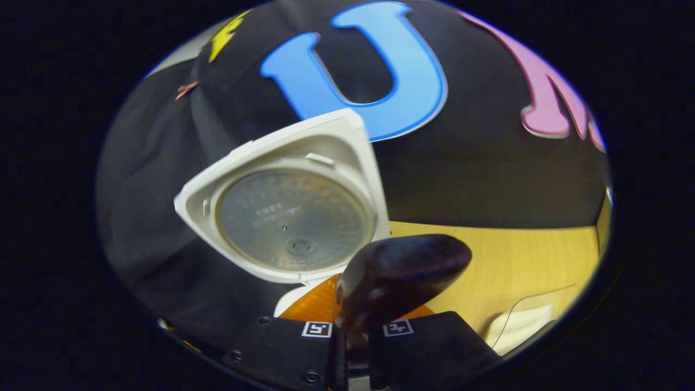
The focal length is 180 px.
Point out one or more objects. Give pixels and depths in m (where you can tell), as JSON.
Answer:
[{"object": "pale container", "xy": [521, 326]}, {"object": "lid", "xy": [288, 217], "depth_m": 0.179}]

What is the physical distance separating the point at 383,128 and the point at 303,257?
0.832ft

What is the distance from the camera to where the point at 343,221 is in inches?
7.51

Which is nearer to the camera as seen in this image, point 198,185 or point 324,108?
point 198,185

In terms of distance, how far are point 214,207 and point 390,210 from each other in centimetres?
44.4

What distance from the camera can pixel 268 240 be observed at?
197mm

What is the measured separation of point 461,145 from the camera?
0.23 m

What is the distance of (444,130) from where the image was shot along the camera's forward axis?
219 mm

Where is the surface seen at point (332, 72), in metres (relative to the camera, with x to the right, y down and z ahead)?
(-0.026, -0.223, 0.199)

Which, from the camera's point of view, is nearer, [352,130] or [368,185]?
[352,130]

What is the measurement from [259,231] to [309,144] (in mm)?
131

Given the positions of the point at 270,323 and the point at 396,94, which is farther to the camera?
the point at 396,94

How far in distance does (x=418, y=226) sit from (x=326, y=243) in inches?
16.48

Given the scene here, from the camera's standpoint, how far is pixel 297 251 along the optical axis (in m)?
0.22

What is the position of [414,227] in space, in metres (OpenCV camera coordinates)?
(0.216, 0.103, 0.544)

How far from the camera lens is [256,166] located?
0.14 m

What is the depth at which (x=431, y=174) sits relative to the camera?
1.071 ft

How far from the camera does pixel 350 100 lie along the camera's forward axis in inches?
9.30
